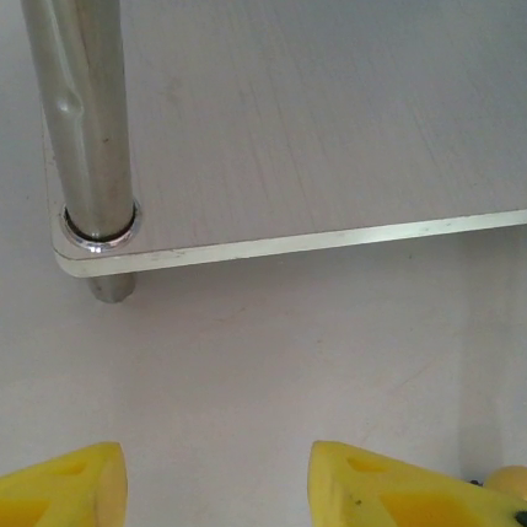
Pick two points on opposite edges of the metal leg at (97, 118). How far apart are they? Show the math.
Physical span ≈ 2.3 cm
Opposite edges: (49, 123), (126, 116)
Apparent span = √((126 - 49)² + (123 - 116)²) = 77 px
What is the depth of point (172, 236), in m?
0.191
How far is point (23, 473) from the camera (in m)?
0.078
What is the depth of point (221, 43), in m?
0.236
